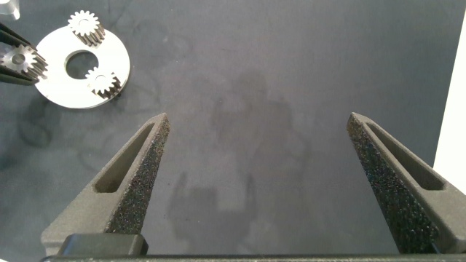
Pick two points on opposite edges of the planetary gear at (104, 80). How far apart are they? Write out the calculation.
Actual size: about 3.7 cm
Edge pixels: (96, 94), (109, 72)
Size in the image = sqrt((109 - 96)^2 + (94 - 72)^2) = 26 px
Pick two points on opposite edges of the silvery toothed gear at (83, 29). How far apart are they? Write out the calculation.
Actual size: about 3.8 cm
Edge pixels: (76, 36), (97, 20)
Size in the image = sqrt((97 - 76)^2 + (36 - 20)^2) = 26 px
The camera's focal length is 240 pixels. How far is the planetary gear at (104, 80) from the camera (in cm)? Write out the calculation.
Distance = focal length * actual size / size in the image = 240 * 3.7 / 26 = 34.2 cm
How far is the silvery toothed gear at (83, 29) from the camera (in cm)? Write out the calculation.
Distance = focal length * actual size / size in the image = 240 * 3.8 / 26 = 35.1 cm
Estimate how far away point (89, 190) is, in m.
0.08
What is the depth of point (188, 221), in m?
0.34
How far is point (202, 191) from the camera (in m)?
0.35
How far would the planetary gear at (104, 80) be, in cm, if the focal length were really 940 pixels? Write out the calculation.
Distance = focal length * actual size / size in the image = 940 * 3.7 / 26 = 133.8 cm
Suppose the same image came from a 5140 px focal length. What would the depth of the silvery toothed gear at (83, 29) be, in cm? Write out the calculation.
Distance = focal length * actual size / size in the image = 5140 * 3.8 / 26 = 751.2 cm
